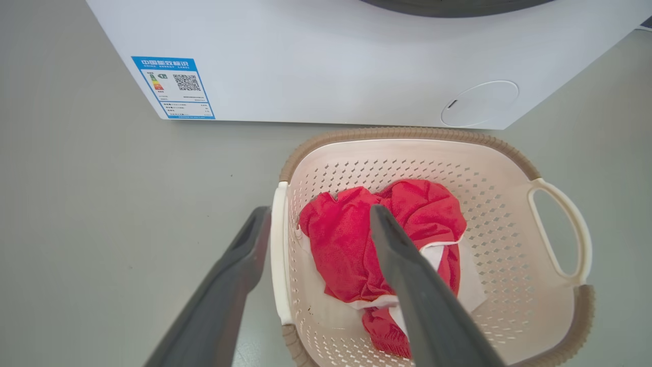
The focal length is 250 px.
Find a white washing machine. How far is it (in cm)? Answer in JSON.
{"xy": [326, 66], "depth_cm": 29.7}
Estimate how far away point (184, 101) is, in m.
0.347
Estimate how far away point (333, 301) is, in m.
0.325
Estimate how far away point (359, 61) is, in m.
0.290
